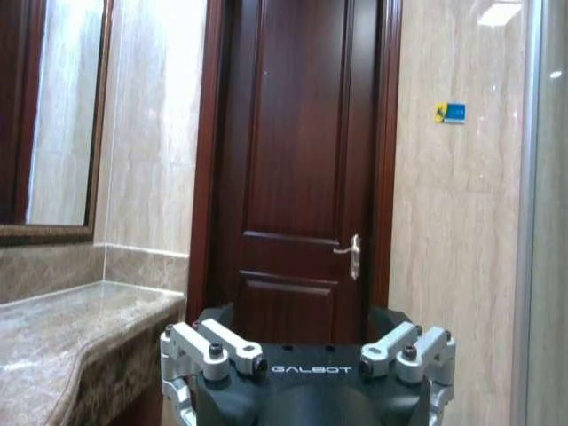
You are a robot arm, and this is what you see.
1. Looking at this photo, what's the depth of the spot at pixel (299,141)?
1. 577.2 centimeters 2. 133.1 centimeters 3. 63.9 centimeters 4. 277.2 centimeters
2
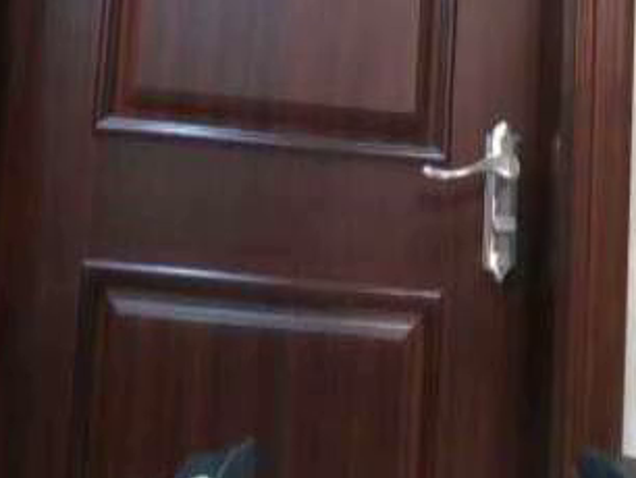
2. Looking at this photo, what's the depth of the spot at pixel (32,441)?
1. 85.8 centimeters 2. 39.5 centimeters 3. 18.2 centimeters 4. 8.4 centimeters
1
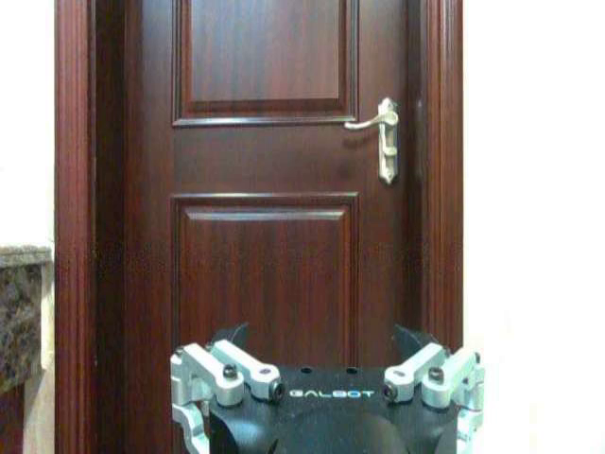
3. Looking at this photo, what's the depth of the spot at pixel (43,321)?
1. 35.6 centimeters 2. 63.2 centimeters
2
